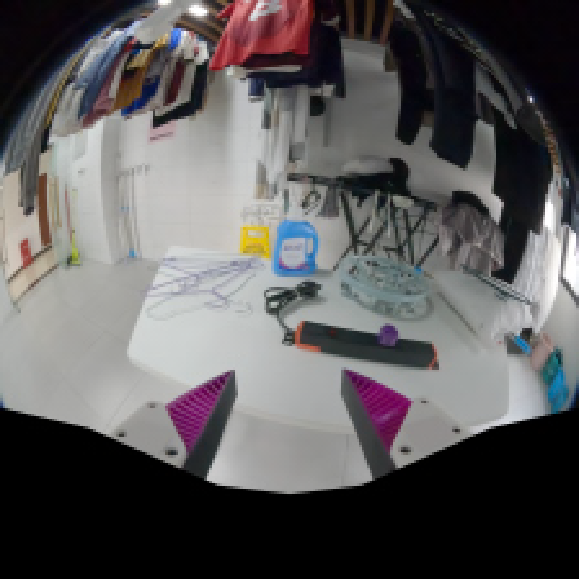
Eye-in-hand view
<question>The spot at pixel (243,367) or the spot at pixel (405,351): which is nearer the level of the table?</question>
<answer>spot at pixel (243,367)</answer>
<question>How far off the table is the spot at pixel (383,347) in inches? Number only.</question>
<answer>1.6</answer>
